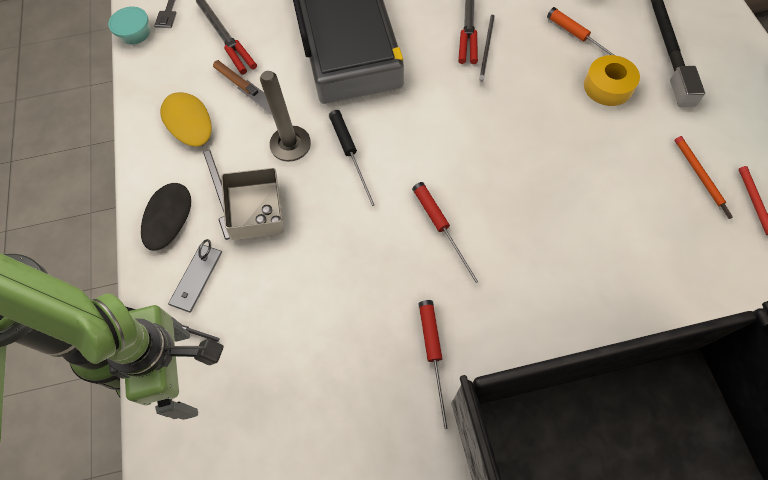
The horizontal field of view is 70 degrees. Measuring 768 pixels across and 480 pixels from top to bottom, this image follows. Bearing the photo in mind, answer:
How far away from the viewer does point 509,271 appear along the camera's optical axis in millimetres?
1163

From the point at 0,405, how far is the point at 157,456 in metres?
0.28

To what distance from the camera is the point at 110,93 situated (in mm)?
2336

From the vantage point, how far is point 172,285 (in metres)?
1.18

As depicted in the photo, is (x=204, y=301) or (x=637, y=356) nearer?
(x=637, y=356)

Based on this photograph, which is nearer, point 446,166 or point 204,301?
point 204,301

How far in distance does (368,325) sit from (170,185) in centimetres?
57.1

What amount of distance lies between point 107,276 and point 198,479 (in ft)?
3.97

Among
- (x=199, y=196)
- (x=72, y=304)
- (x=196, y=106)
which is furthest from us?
(x=196, y=106)

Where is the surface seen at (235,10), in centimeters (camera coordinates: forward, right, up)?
(151.6, -41.4, 63.9)

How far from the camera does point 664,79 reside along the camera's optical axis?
1360mm

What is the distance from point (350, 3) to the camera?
4.503ft

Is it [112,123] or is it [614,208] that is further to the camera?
[112,123]

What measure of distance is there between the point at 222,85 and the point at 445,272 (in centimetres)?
76.1

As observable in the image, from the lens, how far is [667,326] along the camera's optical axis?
110.1 centimetres

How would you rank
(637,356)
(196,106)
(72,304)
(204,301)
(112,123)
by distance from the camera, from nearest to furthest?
(72,304), (637,356), (204,301), (196,106), (112,123)

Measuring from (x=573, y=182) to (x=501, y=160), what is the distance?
171 mm

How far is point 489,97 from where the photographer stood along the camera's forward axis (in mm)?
1358

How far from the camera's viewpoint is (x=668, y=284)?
1.14 m

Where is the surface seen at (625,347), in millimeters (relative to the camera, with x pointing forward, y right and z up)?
(869, 385, -172)

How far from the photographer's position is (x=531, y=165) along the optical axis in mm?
1271

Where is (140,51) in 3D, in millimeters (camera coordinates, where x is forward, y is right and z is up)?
(1466, -656, 508)

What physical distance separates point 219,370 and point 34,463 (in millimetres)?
1086
